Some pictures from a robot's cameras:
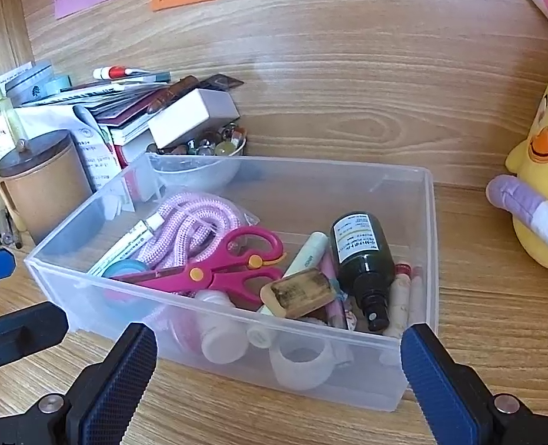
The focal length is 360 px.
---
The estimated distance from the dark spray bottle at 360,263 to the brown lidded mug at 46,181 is 293 millimetres.
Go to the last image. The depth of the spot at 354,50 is 325 millimetres.
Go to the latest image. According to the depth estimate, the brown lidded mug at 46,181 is 301 millimetres from the camera.
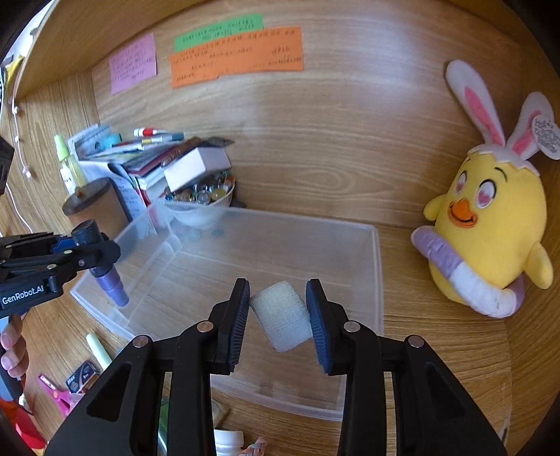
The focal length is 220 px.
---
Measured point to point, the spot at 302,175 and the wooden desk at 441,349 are 284 millimetres apart.
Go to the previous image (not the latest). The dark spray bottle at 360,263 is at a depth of 227 millimetres.
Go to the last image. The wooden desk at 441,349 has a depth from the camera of 147 millimetres.
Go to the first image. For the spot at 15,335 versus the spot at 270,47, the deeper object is the spot at 270,47.
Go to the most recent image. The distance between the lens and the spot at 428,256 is 173 millimetres.
